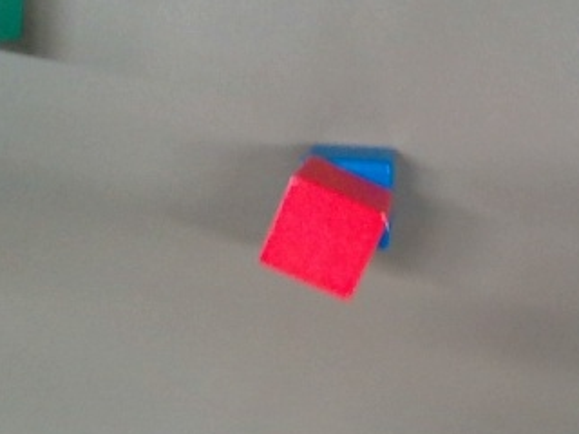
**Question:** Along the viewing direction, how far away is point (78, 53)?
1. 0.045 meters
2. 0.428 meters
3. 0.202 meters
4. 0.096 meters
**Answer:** 2

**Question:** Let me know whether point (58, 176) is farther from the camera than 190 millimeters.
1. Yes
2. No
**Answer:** 1

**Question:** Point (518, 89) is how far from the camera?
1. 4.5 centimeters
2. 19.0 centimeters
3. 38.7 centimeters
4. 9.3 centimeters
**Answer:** 3

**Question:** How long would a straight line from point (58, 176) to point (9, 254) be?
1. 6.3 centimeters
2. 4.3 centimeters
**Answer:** 1

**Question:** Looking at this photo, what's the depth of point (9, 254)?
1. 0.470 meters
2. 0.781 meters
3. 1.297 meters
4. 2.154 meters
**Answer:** 1

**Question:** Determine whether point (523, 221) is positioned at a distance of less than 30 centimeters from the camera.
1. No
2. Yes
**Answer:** 1

